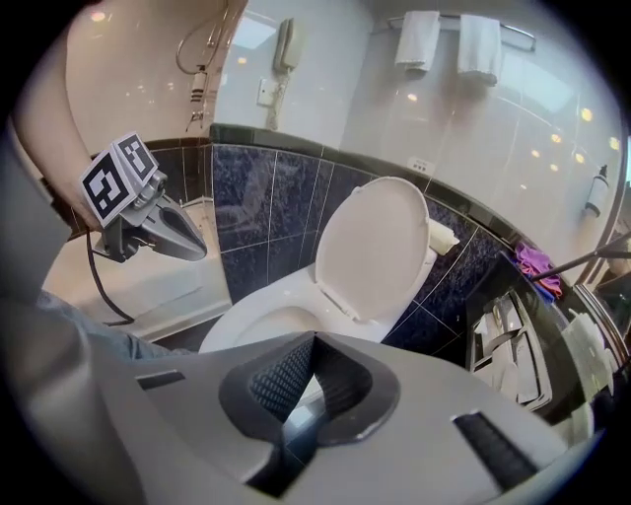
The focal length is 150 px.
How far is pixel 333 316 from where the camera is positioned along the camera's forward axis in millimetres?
473

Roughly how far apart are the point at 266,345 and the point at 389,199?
46.3 centimetres

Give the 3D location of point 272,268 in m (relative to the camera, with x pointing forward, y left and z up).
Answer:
(0.849, 0.260, -0.068)

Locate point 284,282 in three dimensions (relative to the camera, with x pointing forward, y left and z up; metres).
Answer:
(0.564, 0.126, -0.098)

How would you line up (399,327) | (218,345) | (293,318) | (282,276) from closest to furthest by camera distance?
(218,345)
(293,318)
(399,327)
(282,276)

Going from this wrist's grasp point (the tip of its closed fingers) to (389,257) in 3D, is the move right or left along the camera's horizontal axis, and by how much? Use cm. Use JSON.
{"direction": "right", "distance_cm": 22.3}

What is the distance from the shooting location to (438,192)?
422 mm

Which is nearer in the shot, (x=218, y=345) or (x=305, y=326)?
(x=218, y=345)

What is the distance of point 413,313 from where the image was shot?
60.2 cm

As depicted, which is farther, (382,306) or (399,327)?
(399,327)

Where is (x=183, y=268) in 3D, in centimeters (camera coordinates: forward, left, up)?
(50.7, 56.5, -4.9)

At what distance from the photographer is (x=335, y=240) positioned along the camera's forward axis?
53.2 centimetres

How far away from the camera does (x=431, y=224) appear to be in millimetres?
420

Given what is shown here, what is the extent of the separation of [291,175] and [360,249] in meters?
0.425

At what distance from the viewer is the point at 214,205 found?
1.471 feet

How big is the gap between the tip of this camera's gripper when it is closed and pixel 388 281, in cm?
38.4

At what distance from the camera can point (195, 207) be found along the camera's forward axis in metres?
0.760

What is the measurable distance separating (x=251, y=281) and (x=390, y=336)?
32.85 inches

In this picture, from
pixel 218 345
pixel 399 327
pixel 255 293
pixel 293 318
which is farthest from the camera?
pixel 399 327

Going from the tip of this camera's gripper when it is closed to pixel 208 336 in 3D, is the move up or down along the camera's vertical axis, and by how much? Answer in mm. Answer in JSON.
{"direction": "down", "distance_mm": 173}

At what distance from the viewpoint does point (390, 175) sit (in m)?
0.528

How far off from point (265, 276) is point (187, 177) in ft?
2.872

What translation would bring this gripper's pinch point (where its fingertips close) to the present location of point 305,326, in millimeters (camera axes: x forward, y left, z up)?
(447, 40, -222)

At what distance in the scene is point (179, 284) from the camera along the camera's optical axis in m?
0.520

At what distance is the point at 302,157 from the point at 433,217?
57.7 centimetres

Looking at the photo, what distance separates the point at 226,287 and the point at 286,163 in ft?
2.176

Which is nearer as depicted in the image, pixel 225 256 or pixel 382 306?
pixel 382 306
